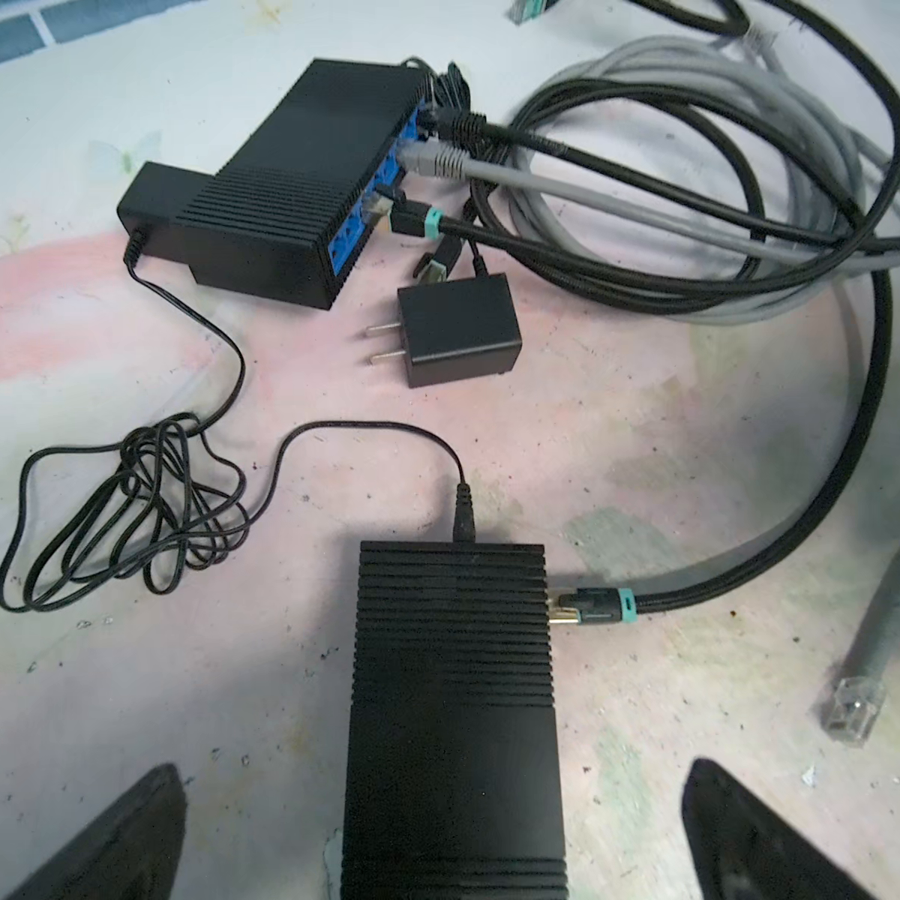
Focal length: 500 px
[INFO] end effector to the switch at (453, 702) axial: 55 millimetres
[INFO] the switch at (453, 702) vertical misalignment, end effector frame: down 41 millimetres
